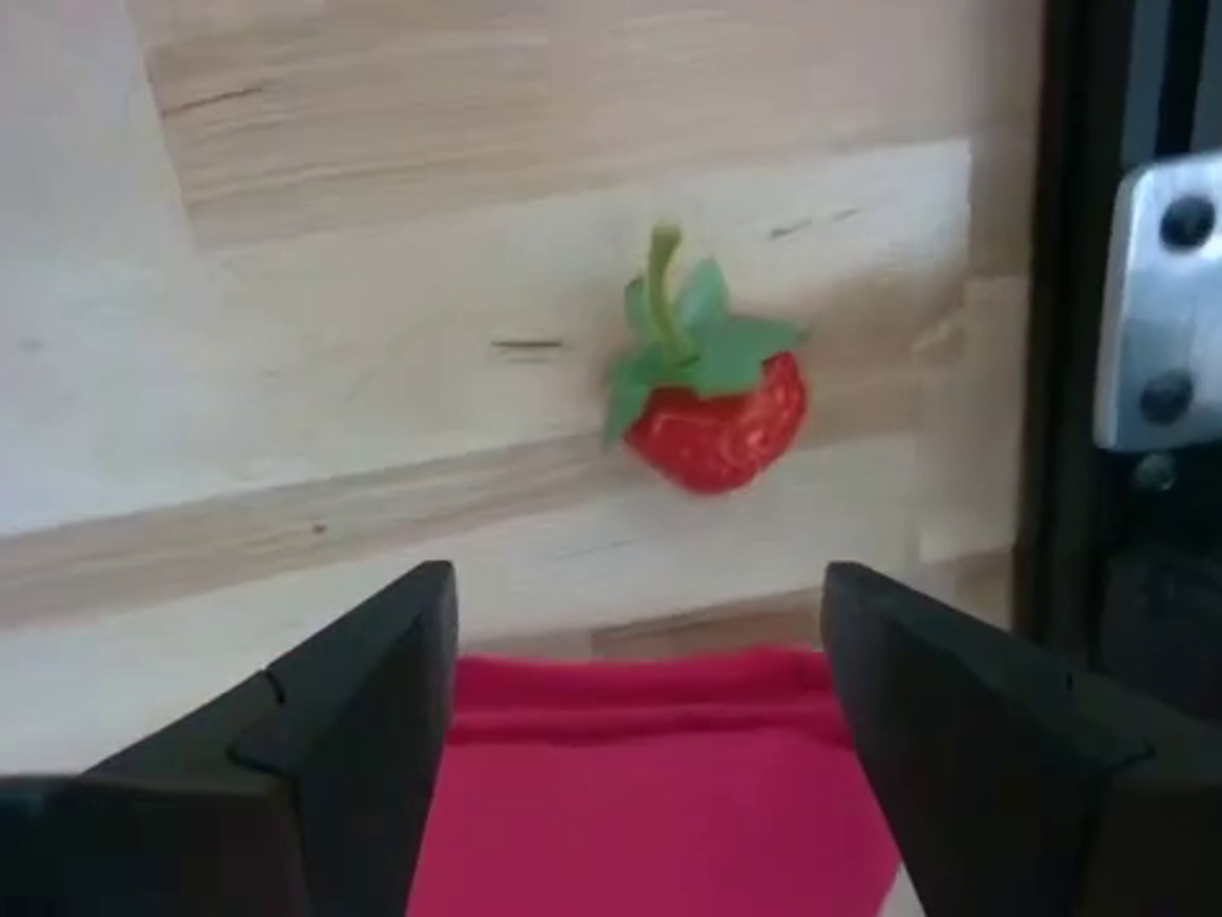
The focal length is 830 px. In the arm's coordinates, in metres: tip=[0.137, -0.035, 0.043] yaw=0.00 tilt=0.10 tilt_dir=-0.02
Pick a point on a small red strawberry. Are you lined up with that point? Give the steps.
Small red strawberry: pixel (709, 396)
Where the gripper would land: (610, 451)
Offset right in the image ≈ 0.013 m
Offset up in the image ≈ 0.018 m
Image right, in the arm's axes = (cos(yaw), sin(yaw)) = (cos(0.00), sin(0.00)) = (1.000, 0.000)
Image up, in the arm's axes = (-sin(yaw), cos(yaw)) = (0.000, 1.000)
Move = offset right × image right + offset up × image up = 0.013 × (1.000, 0.000) + 0.018 × (0.000, 1.000) = (0.013, 0.018) m
New position = tip + move = (0.137, -0.035) + (0.013, 0.018) = (0.150, -0.017) m
Distance to move = √(0.013² + 0.018²) = 0.022 m
Lined up (within 0.02 m)? 0.022 ≥ 0.02, so no
